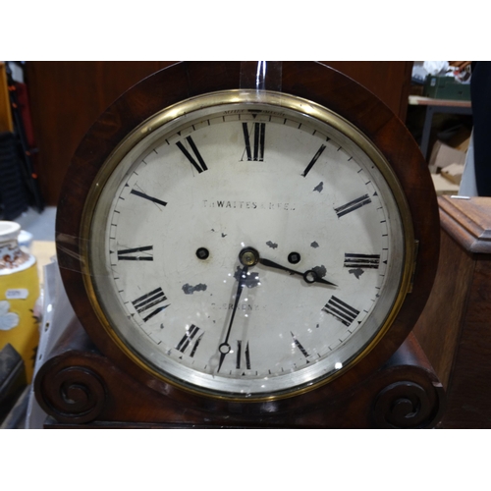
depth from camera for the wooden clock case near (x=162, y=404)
approximately 55.0 centimetres
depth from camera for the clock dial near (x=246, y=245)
approximately 52.0 centimetres
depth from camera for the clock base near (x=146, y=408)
approximately 55.0 centimetres
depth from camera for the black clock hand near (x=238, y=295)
approximately 53.1 centimetres
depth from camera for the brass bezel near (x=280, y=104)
approximately 48.3 centimetres
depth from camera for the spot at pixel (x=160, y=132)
approximately 49.4 centimetres
